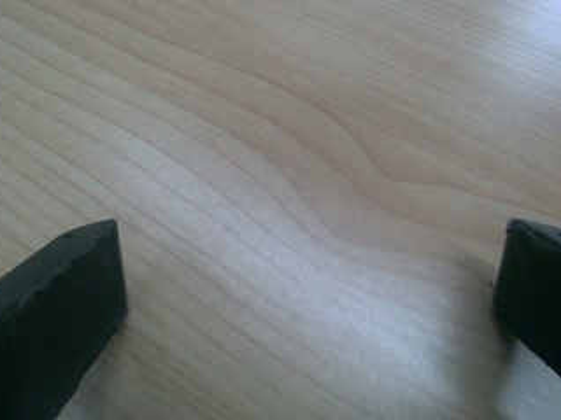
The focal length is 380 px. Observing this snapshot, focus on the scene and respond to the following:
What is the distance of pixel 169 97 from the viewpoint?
0.418 ft

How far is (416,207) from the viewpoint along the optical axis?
110 mm

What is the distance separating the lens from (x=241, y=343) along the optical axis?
0.309ft

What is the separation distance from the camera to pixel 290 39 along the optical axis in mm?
140

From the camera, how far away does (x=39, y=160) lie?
0.116m

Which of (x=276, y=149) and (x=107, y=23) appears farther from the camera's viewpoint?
(x=107, y=23)

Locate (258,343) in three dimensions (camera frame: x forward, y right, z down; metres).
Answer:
(0.094, -0.005, 0.033)

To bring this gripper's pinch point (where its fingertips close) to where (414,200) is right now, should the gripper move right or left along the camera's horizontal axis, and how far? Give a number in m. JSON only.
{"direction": "right", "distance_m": 0.032}

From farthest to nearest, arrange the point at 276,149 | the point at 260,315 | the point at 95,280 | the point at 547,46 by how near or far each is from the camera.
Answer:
1. the point at 547,46
2. the point at 276,149
3. the point at 260,315
4. the point at 95,280

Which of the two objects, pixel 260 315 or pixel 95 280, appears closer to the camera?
pixel 95 280

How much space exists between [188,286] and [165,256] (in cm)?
1.1

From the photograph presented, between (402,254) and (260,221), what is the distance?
40mm

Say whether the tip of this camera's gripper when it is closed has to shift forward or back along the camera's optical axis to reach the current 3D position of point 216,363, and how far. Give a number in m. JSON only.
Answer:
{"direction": "back", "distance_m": 0.020}

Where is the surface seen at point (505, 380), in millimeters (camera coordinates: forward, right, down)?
(92, 54, 41)

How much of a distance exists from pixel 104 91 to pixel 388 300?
11.2cm

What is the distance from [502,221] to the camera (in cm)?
10.9

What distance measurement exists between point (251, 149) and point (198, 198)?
0.074 feet

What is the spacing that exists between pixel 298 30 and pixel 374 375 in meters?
0.119

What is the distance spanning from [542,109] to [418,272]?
74mm

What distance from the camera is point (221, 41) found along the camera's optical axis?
13.9cm

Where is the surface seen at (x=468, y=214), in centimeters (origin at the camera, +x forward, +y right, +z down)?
(11.0, 5.4, 0.1)

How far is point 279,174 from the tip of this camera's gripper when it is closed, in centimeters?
1.9

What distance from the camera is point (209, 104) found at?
12.6cm

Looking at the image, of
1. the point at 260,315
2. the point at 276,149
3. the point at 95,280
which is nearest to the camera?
the point at 95,280

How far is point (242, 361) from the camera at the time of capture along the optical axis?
92 millimetres

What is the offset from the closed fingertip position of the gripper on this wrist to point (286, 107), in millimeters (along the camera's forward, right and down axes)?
(13, -5, -40)

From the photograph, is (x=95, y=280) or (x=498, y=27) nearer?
(x=95, y=280)
